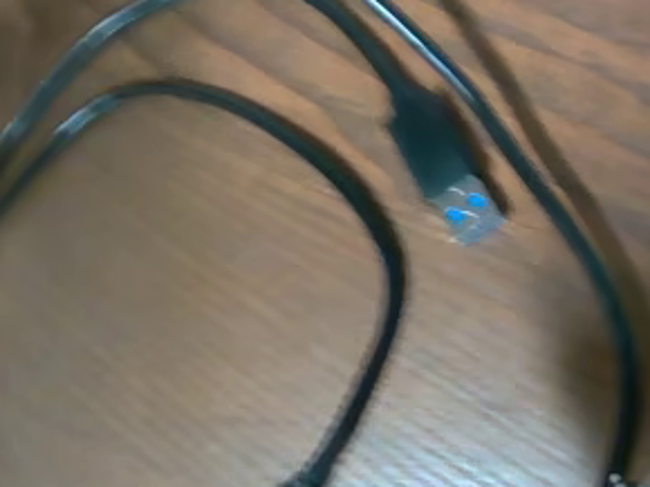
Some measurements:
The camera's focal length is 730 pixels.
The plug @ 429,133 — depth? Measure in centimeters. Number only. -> 18.2
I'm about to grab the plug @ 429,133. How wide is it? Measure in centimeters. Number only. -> 1.6
